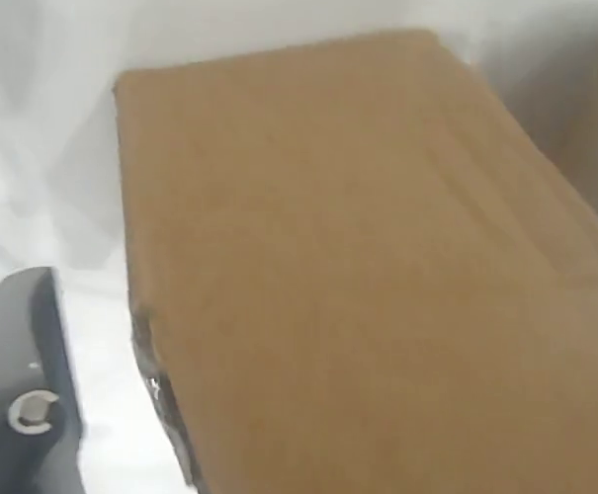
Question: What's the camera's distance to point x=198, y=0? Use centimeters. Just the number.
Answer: 11.4

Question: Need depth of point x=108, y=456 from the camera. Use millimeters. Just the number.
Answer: 279

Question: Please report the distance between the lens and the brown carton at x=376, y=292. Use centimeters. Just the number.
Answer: 8.6

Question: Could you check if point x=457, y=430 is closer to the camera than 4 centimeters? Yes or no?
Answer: No

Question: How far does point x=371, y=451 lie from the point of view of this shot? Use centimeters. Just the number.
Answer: 6.9

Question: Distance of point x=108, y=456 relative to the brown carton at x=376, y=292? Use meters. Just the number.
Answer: 0.267

